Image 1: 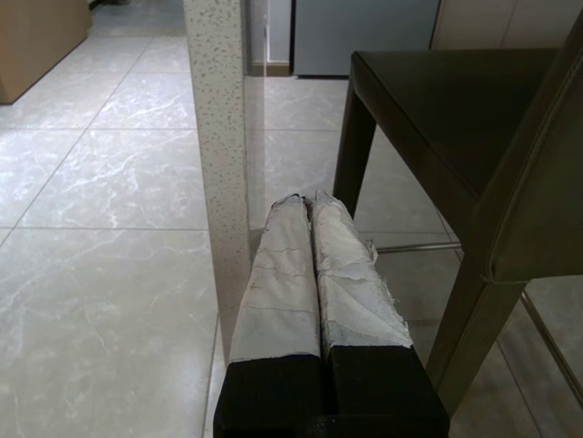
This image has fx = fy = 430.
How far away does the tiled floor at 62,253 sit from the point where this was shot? about 44.1 in
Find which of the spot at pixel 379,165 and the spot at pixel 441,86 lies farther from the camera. the spot at pixel 379,165
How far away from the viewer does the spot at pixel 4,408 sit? about 30.7 in
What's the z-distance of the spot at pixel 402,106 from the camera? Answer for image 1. about 19.7 in
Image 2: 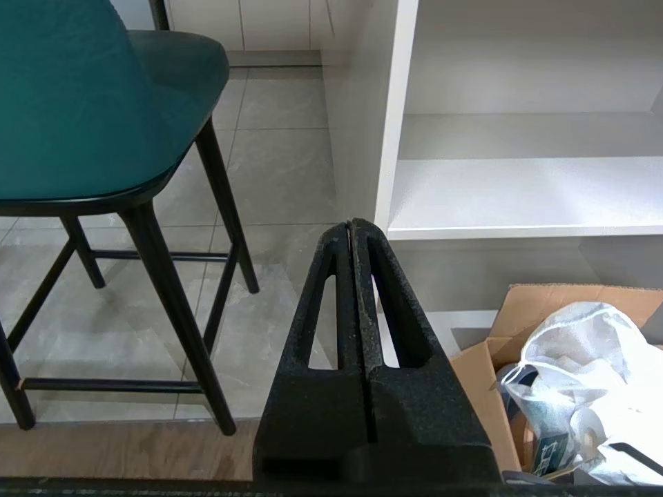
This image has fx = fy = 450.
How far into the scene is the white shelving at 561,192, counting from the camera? about 25.8 in
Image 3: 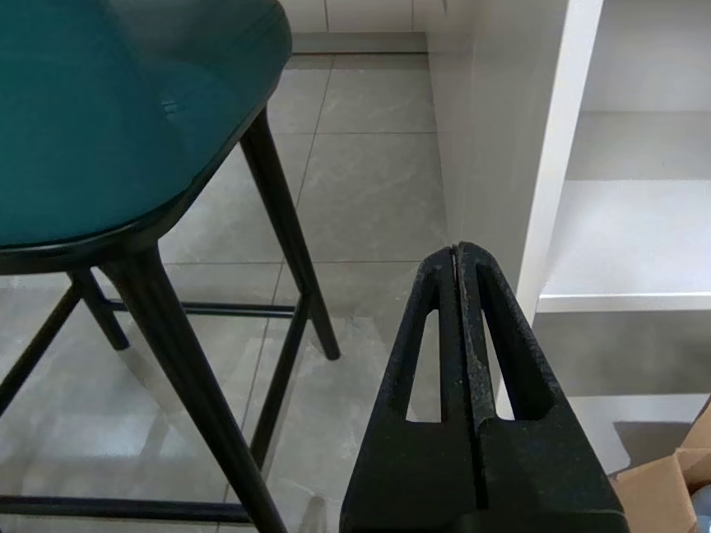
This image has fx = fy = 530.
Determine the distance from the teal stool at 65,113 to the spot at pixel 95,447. about 29.5 in
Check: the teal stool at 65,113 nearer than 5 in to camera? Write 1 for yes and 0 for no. 0
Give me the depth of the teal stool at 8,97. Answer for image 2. about 14.6 in
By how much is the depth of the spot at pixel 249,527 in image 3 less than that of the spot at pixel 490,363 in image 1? 5.8 in
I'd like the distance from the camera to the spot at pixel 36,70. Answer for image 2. about 14.2 in
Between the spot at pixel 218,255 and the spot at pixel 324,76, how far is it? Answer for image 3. about 38.6 in
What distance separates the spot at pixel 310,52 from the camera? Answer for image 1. about 81.3 in
